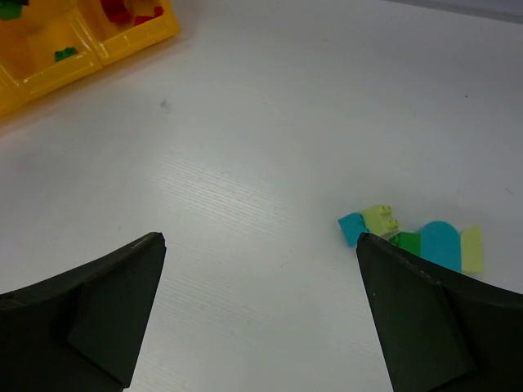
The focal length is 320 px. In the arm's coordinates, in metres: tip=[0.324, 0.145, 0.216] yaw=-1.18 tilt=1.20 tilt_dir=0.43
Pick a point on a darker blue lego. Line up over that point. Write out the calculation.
Darker blue lego: pixel (353, 226)
Where the gripper would land: (283, 280)
Error right in the picture: about 0.075 m
Error up in the picture: about 0.050 m
Picture right, in the arm's axes = (cos(yaw), sin(yaw)) = (cos(-1.18), sin(-1.18)) = (0.381, -0.925)
Picture up, in the arm's axes = (-sin(yaw), cos(yaw)) = (0.925, 0.381)
Move = error right * picture right + error up * picture up = 0.075 * (0.381, -0.925) + 0.050 * (0.925, 0.381) = (0.075, -0.050) m
Goal = tip + move = (0.324, 0.145) + (0.075, -0.050) = (0.399, 0.095) m
Length of the move = sqrt(0.075^2 + (-0.050)^2) = 0.090 m
Lined up to begin with (within 0.02 m)? 0.090 >= 0.02, so no
